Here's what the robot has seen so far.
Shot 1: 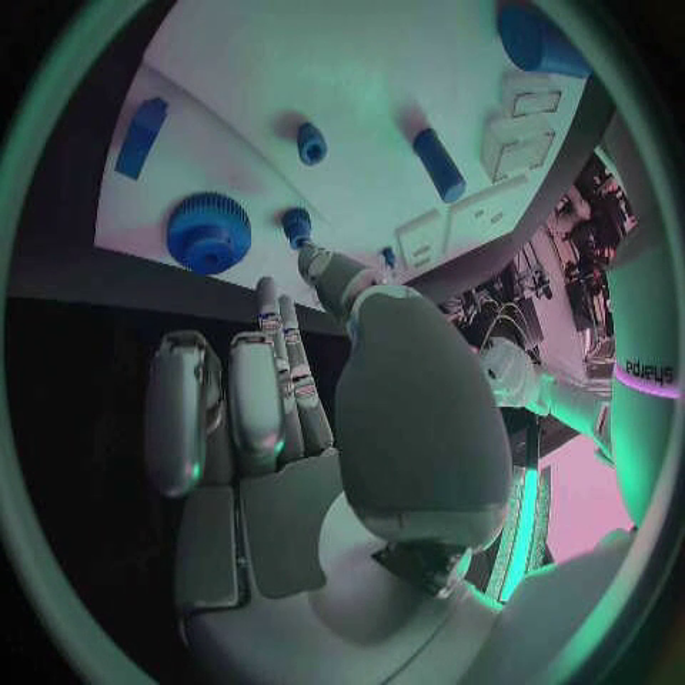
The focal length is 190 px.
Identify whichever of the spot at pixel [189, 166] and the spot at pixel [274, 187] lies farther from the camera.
The spot at pixel [274, 187]
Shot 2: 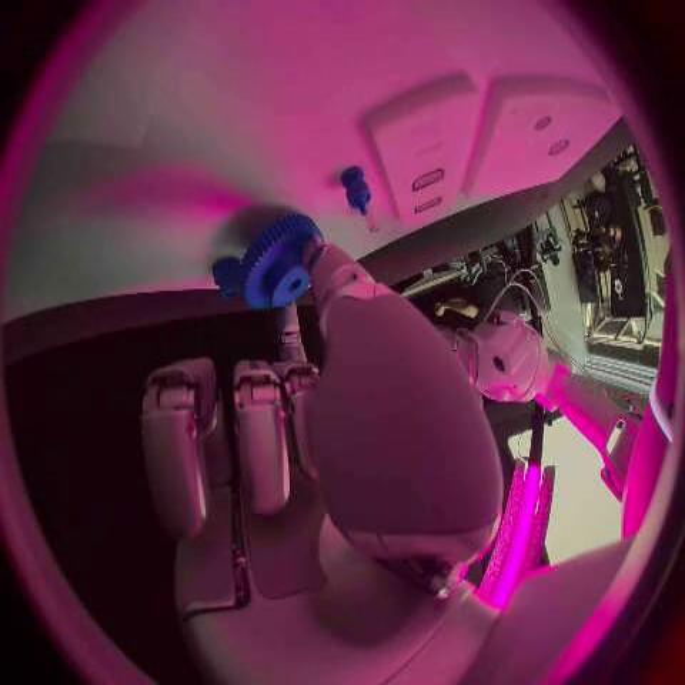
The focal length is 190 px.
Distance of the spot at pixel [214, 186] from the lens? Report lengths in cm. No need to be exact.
~7cm
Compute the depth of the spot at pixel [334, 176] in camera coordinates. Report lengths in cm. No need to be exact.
~9cm
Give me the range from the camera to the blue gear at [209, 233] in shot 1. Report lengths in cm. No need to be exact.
~10cm
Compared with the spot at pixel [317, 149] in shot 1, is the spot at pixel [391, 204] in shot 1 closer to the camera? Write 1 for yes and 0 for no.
0
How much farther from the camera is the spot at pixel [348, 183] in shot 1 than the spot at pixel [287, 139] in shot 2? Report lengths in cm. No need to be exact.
5cm
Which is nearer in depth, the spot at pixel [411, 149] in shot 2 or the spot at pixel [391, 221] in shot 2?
The spot at pixel [411, 149] in shot 2
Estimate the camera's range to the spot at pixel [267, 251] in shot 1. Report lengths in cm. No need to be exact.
~16cm
